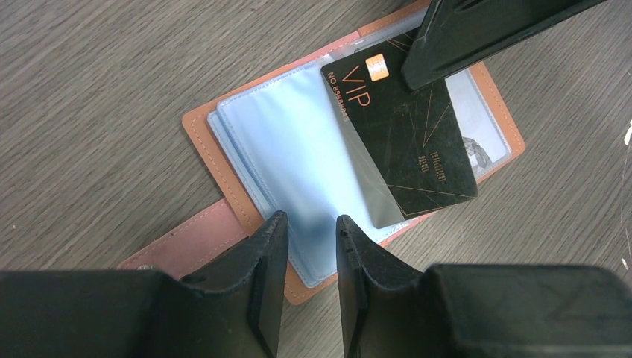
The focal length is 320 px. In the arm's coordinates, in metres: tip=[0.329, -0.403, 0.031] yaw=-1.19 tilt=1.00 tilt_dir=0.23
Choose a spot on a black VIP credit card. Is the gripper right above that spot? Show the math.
Black VIP credit card: pixel (402, 119)
Spot straight below the gripper: (309, 219)
Error right in the image: about 0.042 m
Error up in the image: about 0.047 m
Image right, in the arm's axes = (cos(yaw), sin(yaw)) = (cos(-1.19), sin(-1.19)) = (0.372, -0.928)
Image up, in the arm's axes = (-sin(yaw), cos(yaw)) = (0.928, 0.372)
Move = error right * image right + error up * image up = 0.042 * (0.372, -0.928) + 0.047 * (0.928, 0.372) = (0.059, -0.021) m
Goal = tip + move = (0.329, -0.403) + (0.059, -0.021) = (0.388, -0.424) m
Distance to move = sqrt(0.059^2 + (-0.021)^2) = 0.063 m
Lined up (within 0.02 m)? 0.063 >= 0.02, so no
